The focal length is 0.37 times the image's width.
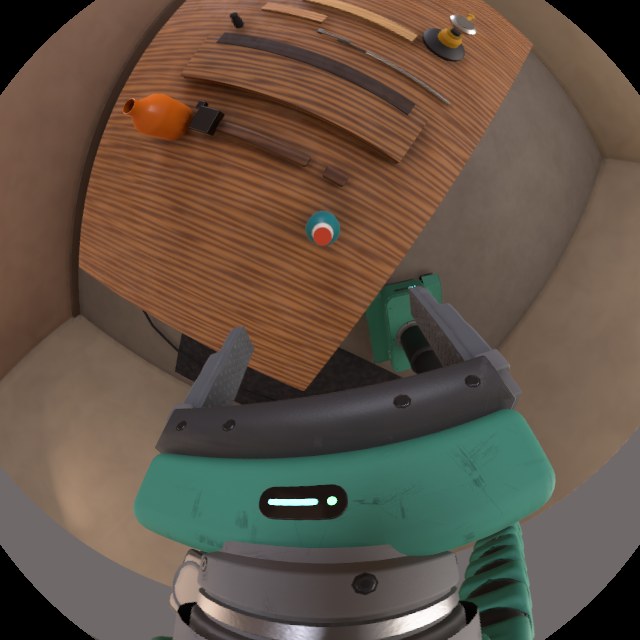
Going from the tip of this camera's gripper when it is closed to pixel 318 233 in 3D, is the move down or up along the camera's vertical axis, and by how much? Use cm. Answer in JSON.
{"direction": "up", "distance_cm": 12.0}

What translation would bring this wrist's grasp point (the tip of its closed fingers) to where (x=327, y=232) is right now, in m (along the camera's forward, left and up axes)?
(0.158, -0.006, 0.121)

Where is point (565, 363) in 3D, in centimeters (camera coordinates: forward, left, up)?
(92.6, -162.0, -28.7)

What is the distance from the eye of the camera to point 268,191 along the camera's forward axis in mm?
429

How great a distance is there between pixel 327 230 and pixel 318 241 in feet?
0.066

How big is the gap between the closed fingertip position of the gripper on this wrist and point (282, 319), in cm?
43.2

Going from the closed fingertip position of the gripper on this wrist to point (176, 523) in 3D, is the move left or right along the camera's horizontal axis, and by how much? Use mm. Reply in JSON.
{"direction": "left", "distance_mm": 39}

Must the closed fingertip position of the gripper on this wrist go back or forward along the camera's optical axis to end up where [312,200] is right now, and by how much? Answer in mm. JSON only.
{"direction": "forward", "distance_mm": 286}

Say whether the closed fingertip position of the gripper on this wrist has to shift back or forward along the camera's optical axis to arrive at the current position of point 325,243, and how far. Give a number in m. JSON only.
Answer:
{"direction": "forward", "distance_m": 0.166}

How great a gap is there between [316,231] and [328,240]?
21 mm

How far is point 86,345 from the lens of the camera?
134.4cm

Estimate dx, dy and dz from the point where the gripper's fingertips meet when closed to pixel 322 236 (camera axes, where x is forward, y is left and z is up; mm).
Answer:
(161, 1, 116)

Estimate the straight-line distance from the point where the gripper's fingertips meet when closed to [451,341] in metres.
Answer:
0.083

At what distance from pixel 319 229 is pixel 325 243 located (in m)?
0.022

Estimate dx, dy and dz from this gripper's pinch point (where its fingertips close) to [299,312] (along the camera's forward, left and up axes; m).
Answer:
(0.411, 0.053, 0.018)

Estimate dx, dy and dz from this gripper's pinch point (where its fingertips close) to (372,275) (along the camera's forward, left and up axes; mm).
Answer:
(363, -114, 100)

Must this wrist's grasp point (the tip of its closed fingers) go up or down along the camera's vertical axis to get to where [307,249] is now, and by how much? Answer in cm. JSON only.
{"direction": "up", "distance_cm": 15.1}

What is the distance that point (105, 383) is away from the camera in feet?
4.177

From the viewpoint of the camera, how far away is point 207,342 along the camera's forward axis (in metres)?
0.614

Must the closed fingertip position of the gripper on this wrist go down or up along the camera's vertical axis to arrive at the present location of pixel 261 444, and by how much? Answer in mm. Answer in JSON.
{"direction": "down", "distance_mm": 33}
